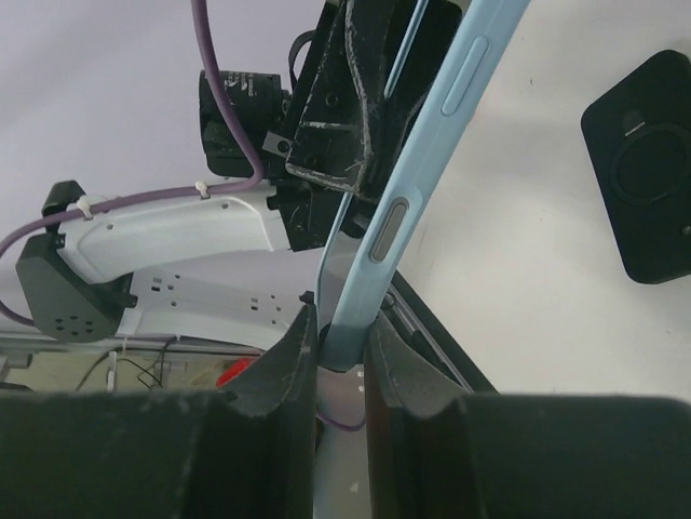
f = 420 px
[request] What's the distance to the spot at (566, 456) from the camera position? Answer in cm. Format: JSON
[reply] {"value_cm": 3.1}
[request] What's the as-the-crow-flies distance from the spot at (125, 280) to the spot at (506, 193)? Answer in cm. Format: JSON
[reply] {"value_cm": 37.6}
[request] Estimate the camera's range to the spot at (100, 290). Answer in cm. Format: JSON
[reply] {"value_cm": 36.3}
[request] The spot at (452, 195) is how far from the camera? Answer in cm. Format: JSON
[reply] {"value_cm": 50.4}
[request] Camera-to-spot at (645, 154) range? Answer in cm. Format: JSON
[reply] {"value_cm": 28.2}
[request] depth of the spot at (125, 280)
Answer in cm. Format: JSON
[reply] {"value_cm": 38.9}
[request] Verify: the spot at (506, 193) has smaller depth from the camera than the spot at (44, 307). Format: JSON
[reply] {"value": false}
